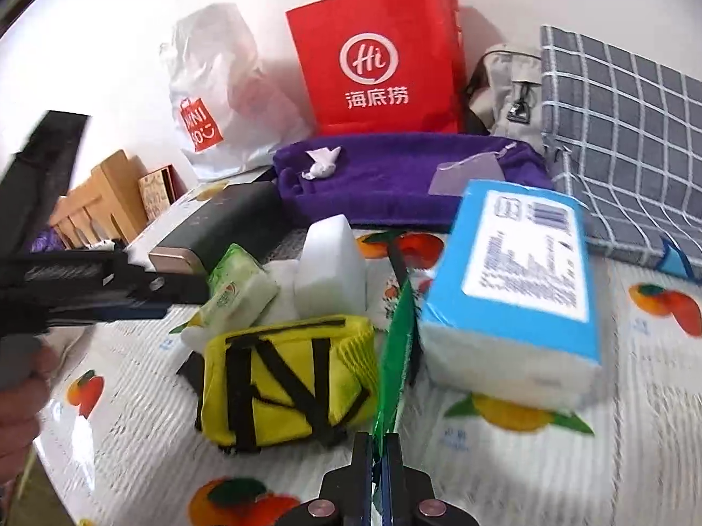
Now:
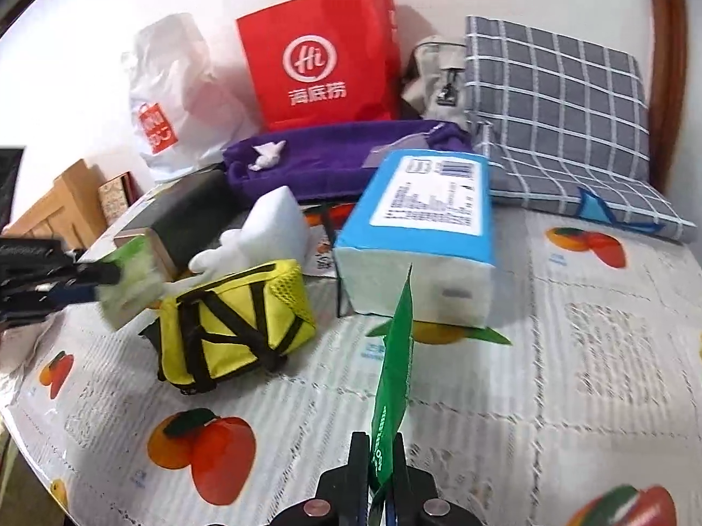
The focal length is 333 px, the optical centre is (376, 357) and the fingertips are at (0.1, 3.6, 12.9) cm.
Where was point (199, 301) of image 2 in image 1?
[252, 348]
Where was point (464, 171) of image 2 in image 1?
[558, 220]
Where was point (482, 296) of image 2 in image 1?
[575, 386]
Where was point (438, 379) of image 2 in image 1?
[519, 475]
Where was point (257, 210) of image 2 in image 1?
[315, 241]
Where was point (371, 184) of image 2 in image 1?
[455, 225]
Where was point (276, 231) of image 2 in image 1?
[339, 273]
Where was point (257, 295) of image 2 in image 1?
[320, 356]
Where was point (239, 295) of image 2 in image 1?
[299, 351]
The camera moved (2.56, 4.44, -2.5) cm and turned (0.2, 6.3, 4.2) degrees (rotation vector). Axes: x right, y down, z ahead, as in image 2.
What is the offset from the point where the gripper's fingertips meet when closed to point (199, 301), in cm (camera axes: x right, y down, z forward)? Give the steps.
In image 1: (252, 348)
Lens distortion: too large to triangulate
Estimated depth ≈ 19.9 cm
Right of the camera ≈ -11.9 cm
Down from the camera ≈ -3.8 cm
Offset = (right, down, depth) - fingertips = (-11.9, -3.8, 19.9) - (0.1, 3.6, 12.9) = (-12.0, -7.4, 7.0) cm
Between the fingers? no
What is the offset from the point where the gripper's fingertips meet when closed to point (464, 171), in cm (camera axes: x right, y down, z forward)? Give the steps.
In image 1: (558, 220)
Lens distortion: too large to triangulate
Estimated depth ≈ 21.8 cm
Right of the camera ≈ 6.7 cm
Down from the camera ≈ -14.2 cm
Offset = (right, down, depth) - fingertips = (6.7, -14.2, 21.8) - (0.1, 3.6, 12.9) = (6.6, -17.8, 8.9) cm
Between the fingers? no
